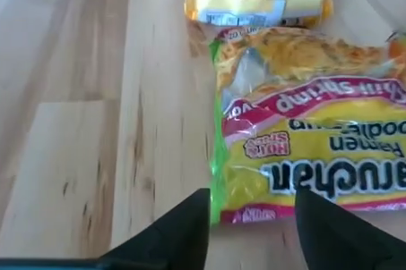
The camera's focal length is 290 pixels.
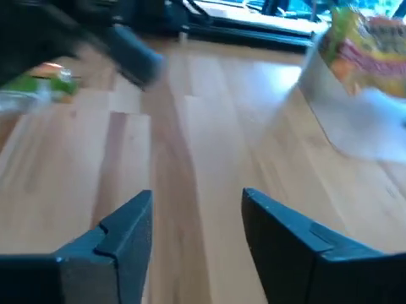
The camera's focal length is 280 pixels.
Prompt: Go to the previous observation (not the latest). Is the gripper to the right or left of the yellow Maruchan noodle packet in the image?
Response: left

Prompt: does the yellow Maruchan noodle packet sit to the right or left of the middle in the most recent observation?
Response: right

